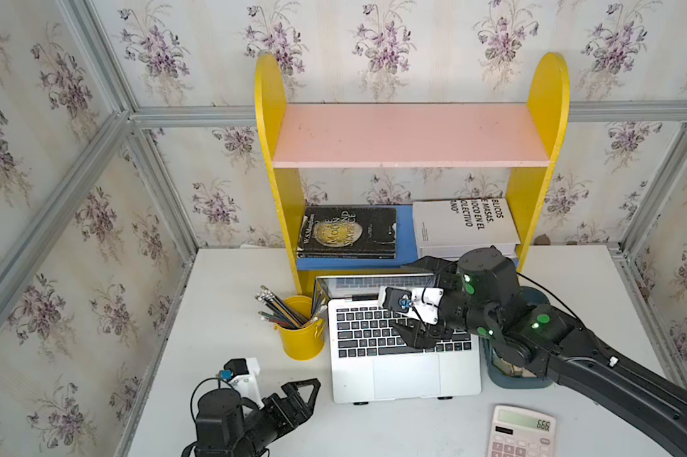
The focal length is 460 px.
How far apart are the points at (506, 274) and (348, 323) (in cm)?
44.9
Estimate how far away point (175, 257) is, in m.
1.197
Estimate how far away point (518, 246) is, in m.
0.988
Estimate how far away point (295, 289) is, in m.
1.056
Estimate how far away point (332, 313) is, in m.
0.931
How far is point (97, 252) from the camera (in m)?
0.896
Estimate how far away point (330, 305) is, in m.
0.931
